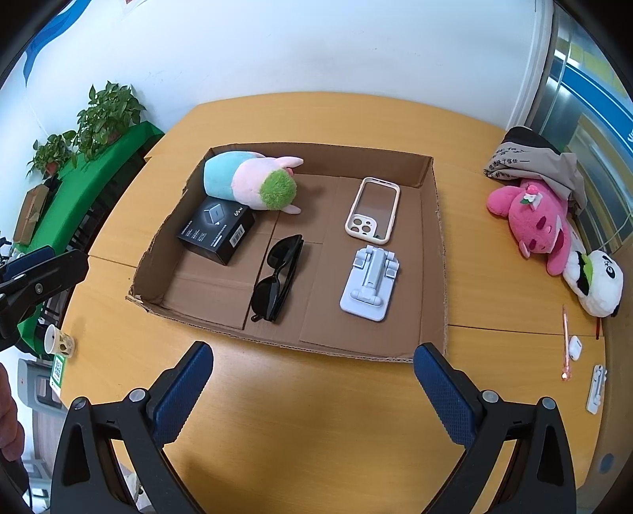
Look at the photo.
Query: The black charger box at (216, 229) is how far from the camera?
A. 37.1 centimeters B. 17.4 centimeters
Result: A
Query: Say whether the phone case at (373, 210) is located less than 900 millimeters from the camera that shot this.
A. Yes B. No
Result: A
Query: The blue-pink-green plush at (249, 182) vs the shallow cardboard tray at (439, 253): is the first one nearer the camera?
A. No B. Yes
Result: A
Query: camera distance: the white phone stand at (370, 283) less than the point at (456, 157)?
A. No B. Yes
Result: B
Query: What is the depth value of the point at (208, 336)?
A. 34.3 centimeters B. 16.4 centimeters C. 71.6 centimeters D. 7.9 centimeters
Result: A
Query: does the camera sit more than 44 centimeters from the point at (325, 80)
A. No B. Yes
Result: B
